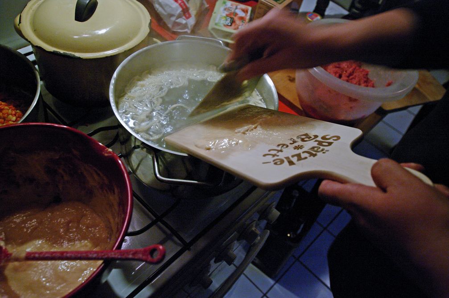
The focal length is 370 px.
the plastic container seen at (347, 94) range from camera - 63.8cm
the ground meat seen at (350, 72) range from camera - 69.8cm
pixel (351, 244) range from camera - 67.8cm
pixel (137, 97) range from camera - 59.5cm
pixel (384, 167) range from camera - 37.3cm
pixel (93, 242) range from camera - 44.9cm
